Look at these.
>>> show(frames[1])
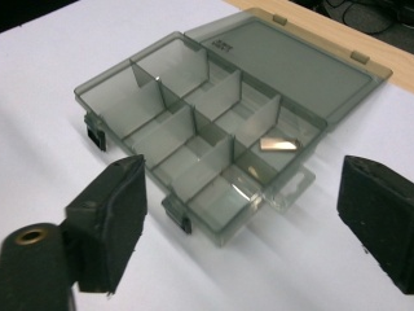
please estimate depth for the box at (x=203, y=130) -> 25.7 centimeters.
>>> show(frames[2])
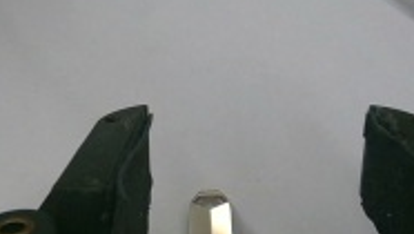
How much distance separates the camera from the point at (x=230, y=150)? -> 15.6 centimeters.
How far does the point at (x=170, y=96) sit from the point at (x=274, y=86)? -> 3.7 centimeters.
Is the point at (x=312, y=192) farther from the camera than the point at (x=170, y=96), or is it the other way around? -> The point at (x=170, y=96).
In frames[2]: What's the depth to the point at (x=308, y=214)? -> 14.2 centimeters.
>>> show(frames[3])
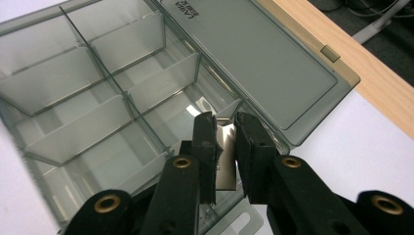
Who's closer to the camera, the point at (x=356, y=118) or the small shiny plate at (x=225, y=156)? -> The small shiny plate at (x=225, y=156).
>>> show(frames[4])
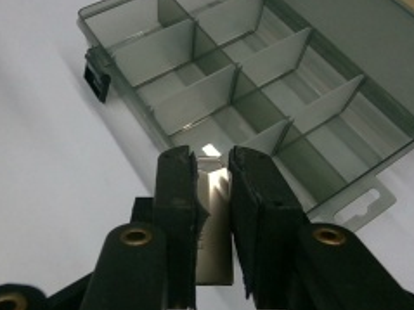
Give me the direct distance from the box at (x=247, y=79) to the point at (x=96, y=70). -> 10.0 centimeters.
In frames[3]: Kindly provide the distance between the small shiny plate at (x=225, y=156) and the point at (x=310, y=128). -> 12.4 centimeters.
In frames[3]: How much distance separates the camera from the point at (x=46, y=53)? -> 18.3 centimeters.
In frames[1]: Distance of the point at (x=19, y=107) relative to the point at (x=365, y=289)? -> 37.7 centimeters.
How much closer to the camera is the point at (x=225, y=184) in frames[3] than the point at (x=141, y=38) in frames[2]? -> 10.3 centimeters.
